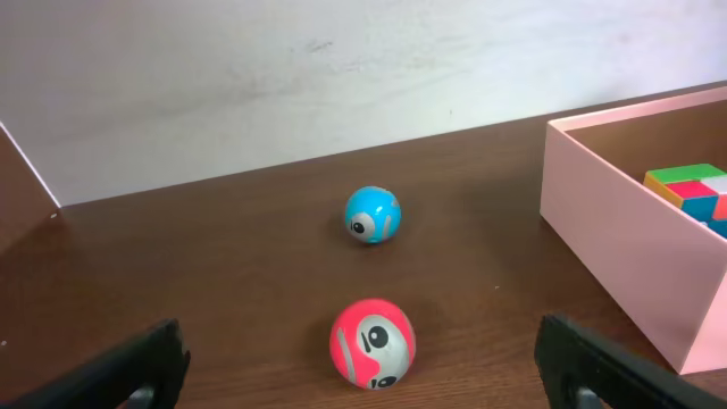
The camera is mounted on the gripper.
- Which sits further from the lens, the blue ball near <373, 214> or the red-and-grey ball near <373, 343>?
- The blue ball.
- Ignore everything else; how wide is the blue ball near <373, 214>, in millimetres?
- 58 millimetres.
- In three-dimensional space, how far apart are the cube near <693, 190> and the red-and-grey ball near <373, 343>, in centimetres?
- 28.7 centimetres.
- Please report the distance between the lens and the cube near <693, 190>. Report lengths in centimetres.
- 29.6 centimetres.
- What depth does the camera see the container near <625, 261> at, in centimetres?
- 26.0 centimetres.
